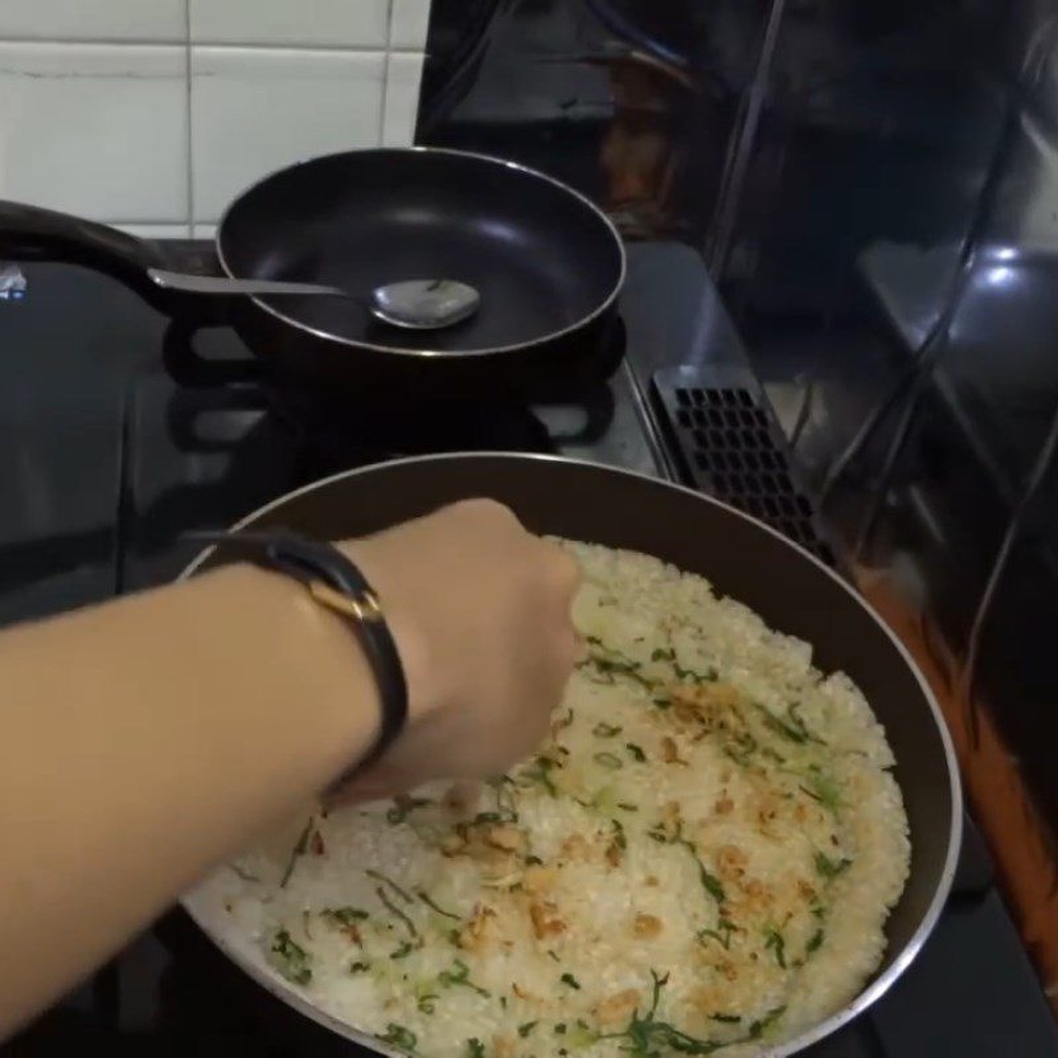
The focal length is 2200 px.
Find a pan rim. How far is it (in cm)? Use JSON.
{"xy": [435, 355], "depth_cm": 91.7}
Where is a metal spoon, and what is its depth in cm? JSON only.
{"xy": [380, 303], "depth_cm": 100.9}
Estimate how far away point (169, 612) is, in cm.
63.0
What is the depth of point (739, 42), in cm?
117.3
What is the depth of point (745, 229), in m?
1.268
